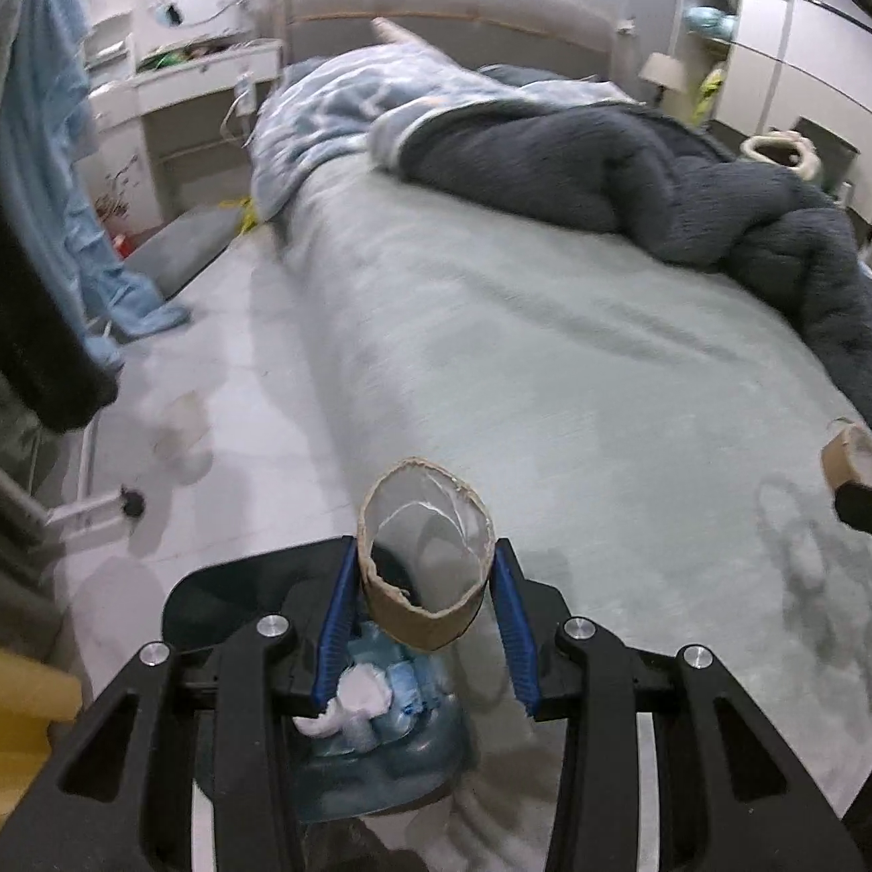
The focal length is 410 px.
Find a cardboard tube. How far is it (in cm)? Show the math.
Pixel: (423, 557)
Endpoints: (356, 538), (490, 574)
Size in pixels = √((490 − 356)² + (574 − 538)²) = 139 px
Real size ≈ 3.8 cm
Distance = focal length × real size ÷ size in pixels = 410 × 3.8 ÷ 139 = 11.2 cm
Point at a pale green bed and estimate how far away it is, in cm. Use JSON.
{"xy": [561, 375], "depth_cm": 23.0}
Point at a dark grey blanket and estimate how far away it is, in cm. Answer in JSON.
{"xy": [661, 180], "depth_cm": 29.3}
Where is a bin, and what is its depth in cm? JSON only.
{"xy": [384, 750], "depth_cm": 43.0}
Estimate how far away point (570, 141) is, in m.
0.276
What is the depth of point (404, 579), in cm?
10.5
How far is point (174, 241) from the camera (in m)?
0.997
